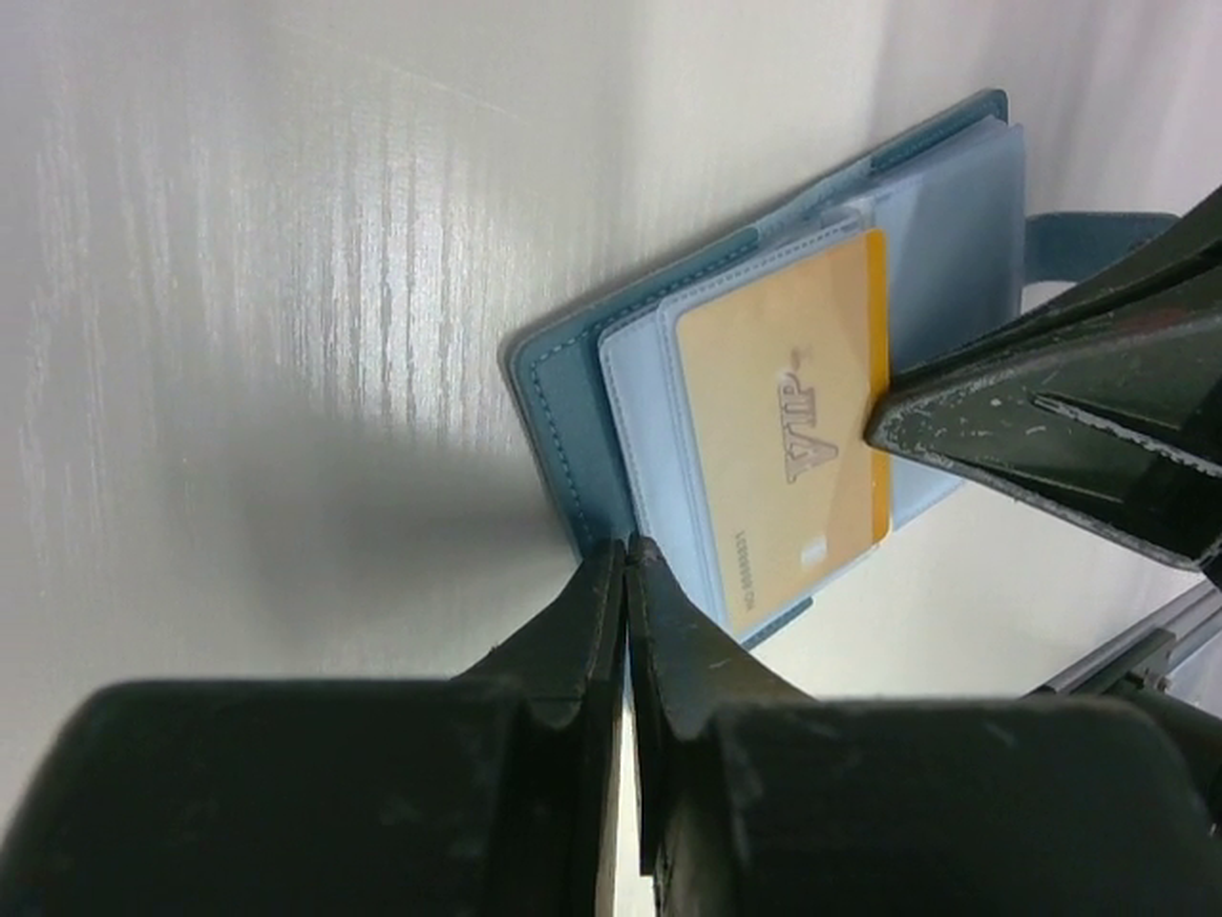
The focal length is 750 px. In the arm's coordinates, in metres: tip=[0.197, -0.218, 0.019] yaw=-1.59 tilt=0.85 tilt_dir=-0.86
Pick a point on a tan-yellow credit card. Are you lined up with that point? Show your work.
Tan-yellow credit card: pixel (783, 358)
Going straight down, the gripper lands at: (597, 540)
Offset right in the image ≈ 0.037 m
Offset up in the image ≈ 0.036 m
Image right, in the arm's axes = (cos(yaw), sin(yaw)) = (cos(-1.59), sin(-1.59)) = (-0.019, -1.000)
Image up, in the arm's axes = (-sin(yaw), cos(yaw)) = (1.000, -0.019)
Move = offset right × image right + offset up × image up = 0.037 × (-0.019, -1.000) + 0.036 × (1.000, -0.019) = (0.035, -0.038) m
Target = tip + move = (0.197, -0.218) + (0.035, -0.038) = (0.232, -0.256) m
Distance to move = √(0.035² + (-0.038)²) = 0.052 m
Lined up (within 0.02 m)? 0.052 ≥ 0.02, so no
